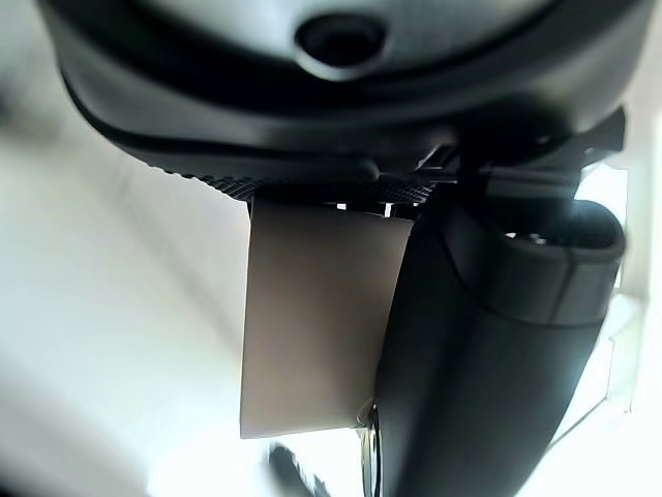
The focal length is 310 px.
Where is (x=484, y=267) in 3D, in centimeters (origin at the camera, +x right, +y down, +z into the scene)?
(2.4, 0.1, 5.5)

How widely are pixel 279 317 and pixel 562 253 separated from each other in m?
0.07

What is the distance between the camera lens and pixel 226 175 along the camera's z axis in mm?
68

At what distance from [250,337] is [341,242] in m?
0.04

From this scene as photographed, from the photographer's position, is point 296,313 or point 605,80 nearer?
point 605,80

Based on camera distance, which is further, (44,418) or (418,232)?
(44,418)

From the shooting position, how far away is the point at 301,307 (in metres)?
0.09

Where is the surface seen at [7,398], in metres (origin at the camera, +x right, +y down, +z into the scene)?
(-0.163, 0.066, 0.147)

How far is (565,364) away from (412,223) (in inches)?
2.19

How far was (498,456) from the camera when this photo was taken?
67 mm

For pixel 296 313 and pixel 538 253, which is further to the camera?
pixel 296 313

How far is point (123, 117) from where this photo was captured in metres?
0.05

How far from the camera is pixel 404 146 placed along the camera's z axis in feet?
0.18

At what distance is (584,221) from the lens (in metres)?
0.06

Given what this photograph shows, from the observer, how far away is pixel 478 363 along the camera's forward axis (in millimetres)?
61

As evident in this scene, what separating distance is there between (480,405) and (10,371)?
0.682 feet

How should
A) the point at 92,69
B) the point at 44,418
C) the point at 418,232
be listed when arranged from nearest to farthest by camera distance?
the point at 92,69, the point at 418,232, the point at 44,418

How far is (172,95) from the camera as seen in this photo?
0.160ft

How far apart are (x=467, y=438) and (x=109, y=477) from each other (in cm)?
22.0

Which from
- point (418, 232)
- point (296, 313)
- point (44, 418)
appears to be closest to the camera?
point (418, 232)

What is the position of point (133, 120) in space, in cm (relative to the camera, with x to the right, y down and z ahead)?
(-3.6, -2.4, 5.4)

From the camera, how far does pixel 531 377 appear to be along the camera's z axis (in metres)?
0.06

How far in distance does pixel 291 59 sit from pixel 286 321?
0.07 meters
